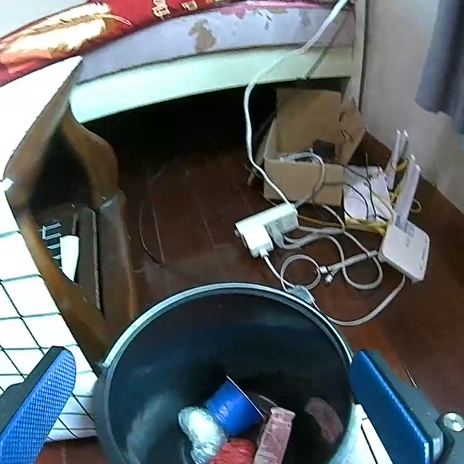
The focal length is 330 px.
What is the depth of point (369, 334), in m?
0.535
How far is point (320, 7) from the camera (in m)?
0.617
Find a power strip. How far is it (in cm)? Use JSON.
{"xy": [268, 225], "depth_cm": 68.4}
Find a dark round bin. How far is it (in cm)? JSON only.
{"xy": [123, 399], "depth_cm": 31.8}
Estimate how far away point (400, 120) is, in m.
0.718
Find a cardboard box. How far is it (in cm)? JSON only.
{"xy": [308, 142], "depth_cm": 89.6}
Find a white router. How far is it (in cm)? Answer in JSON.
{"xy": [404, 244], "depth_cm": 61.3}
